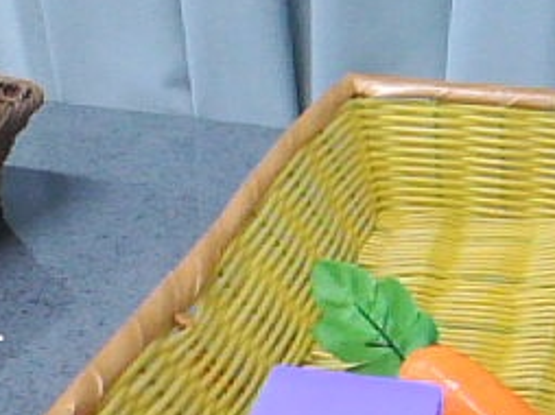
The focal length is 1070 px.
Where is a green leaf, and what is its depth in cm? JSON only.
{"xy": [372, 326], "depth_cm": 43.6}
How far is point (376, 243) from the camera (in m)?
0.584
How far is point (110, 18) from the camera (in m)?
0.792
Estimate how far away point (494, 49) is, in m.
0.721
